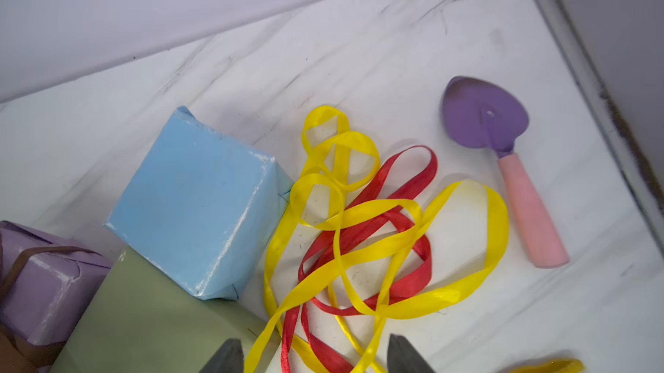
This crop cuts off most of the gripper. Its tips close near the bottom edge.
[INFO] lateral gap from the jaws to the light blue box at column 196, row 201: Left by 107 mm.
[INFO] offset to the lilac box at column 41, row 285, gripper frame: Left by 259 mm, down by 76 mm, forward by 115 mm.
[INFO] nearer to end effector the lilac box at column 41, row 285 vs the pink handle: The pink handle.
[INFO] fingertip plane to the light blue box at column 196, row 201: 142 mm.
